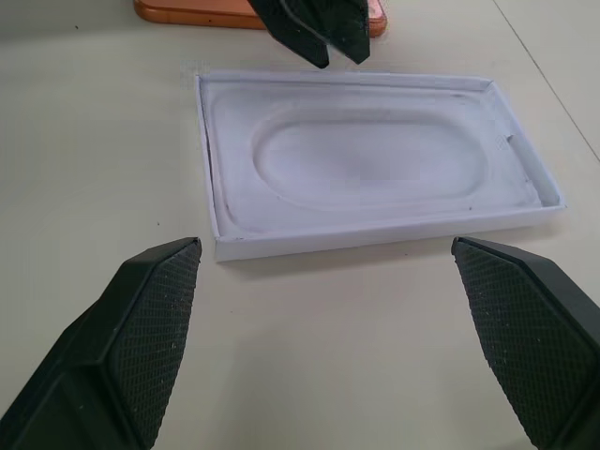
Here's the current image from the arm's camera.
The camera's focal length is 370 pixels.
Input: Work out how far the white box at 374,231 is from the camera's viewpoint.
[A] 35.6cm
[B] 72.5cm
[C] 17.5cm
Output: [C] 17.5cm
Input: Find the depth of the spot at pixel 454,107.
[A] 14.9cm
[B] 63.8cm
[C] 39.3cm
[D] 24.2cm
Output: [D] 24.2cm
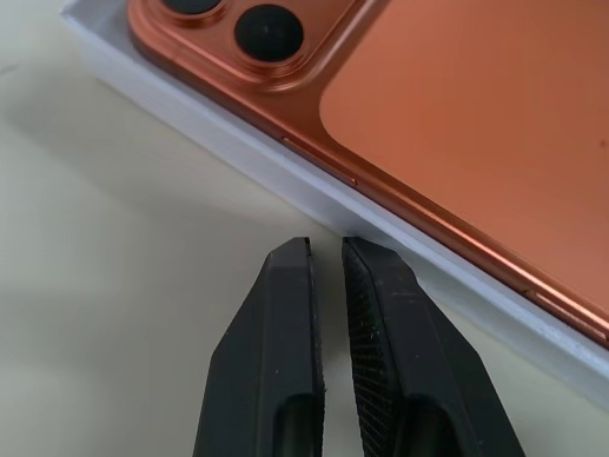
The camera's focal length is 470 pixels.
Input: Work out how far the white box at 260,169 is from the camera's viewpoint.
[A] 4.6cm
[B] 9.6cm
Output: [B] 9.6cm
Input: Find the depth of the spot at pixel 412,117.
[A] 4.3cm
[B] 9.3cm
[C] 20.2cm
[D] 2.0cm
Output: [B] 9.3cm
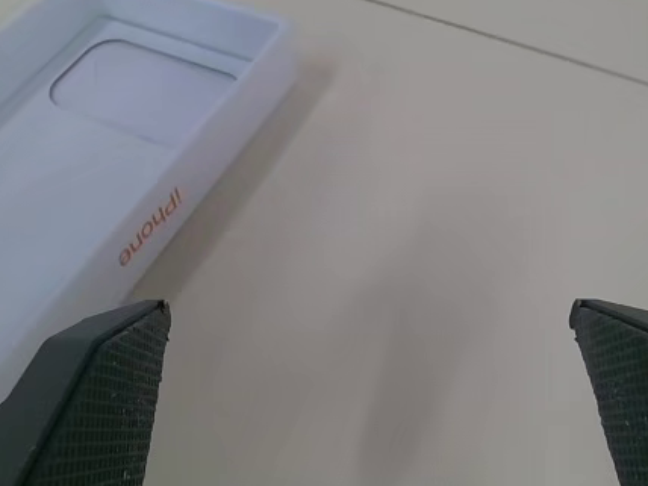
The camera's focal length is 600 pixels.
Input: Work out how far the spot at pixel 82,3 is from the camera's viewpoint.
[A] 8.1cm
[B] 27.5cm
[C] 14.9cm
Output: [B] 27.5cm
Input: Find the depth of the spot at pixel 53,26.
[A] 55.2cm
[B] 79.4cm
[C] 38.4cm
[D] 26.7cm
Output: [D] 26.7cm
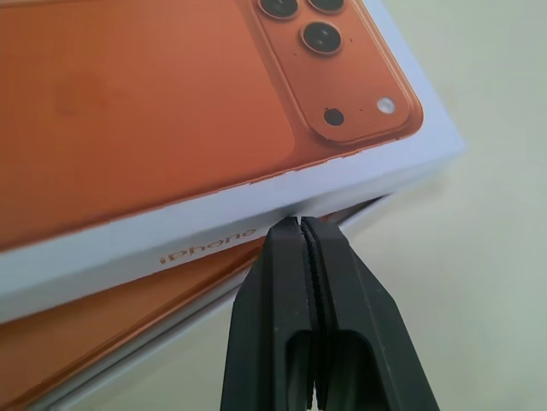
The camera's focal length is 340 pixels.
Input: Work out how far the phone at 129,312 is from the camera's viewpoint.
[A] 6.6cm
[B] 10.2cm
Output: [B] 10.2cm
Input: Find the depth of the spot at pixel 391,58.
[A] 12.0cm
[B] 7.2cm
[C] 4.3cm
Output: [A] 12.0cm
